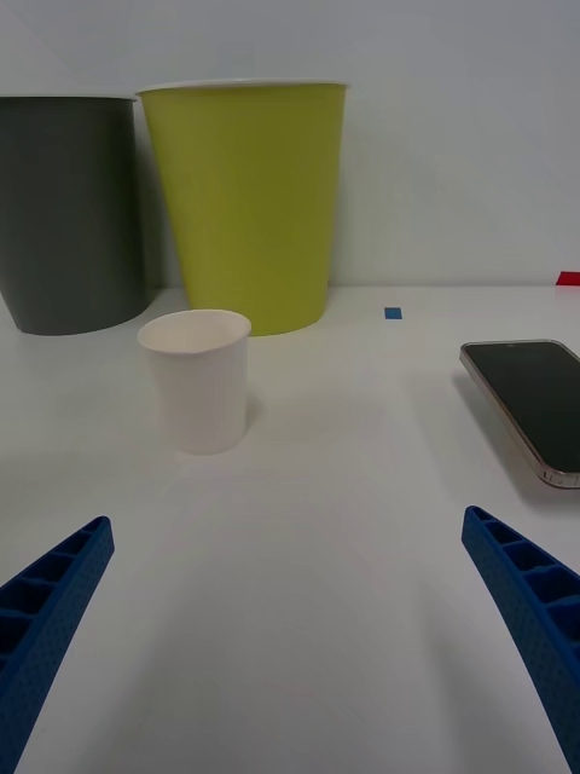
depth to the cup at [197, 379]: 28.6 centimetres.
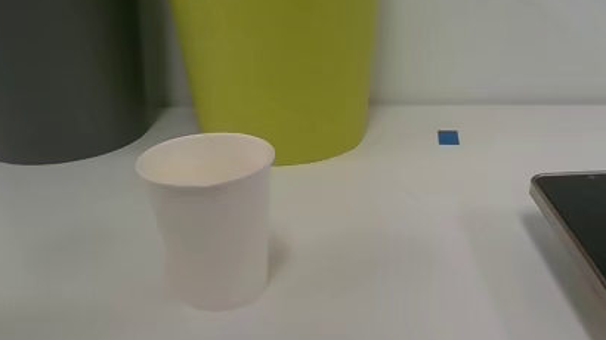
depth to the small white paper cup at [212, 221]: 28.8 centimetres.
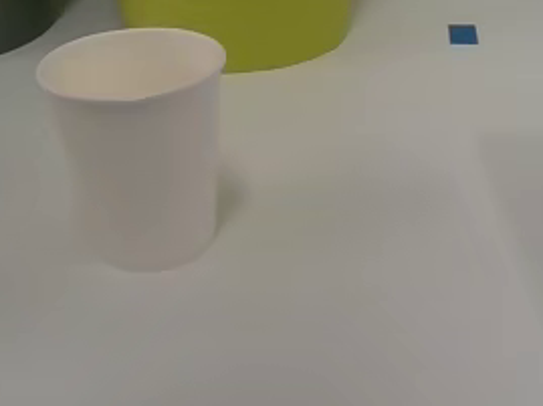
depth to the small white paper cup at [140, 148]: 28.8 centimetres.
